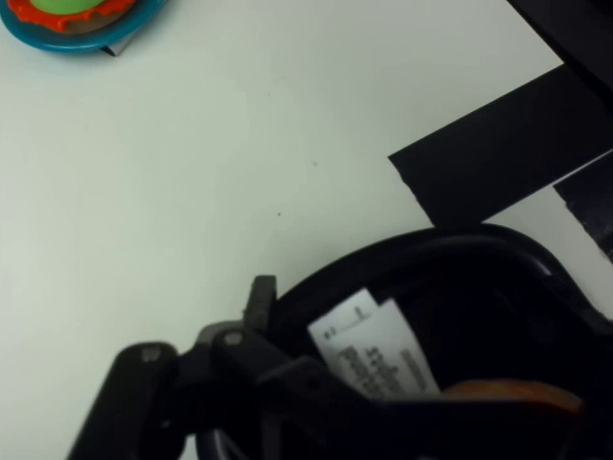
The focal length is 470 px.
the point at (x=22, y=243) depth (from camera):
23 centimetres
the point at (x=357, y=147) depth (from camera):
23 centimetres
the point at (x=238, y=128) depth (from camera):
24 centimetres
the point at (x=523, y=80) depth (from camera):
24 centimetres
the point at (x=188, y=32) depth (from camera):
26 centimetres
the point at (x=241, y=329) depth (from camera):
12 centimetres
